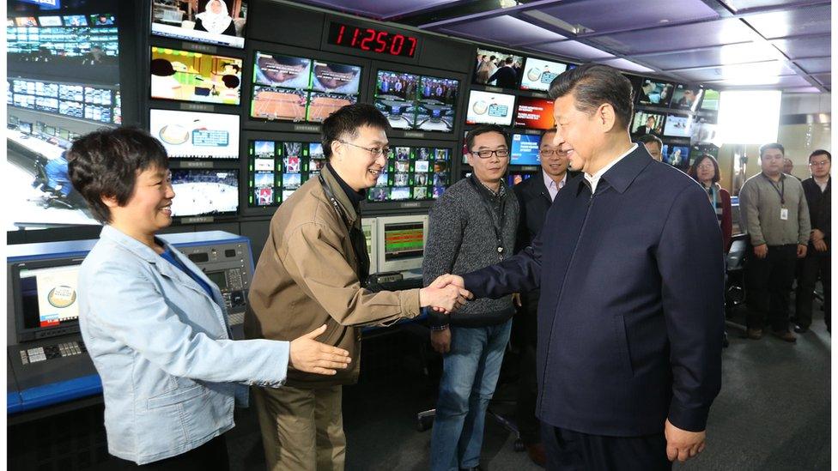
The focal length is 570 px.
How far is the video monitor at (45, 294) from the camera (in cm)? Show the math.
Edge pixels: (48, 256), (48, 338)
Physical span ≈ 30.6 cm
Apparent span = 338 − 256 = 82 px
Depth = focal length × physical span ÷ apparent span = 570 × 30.6 ÷ 82 = 212.7 cm
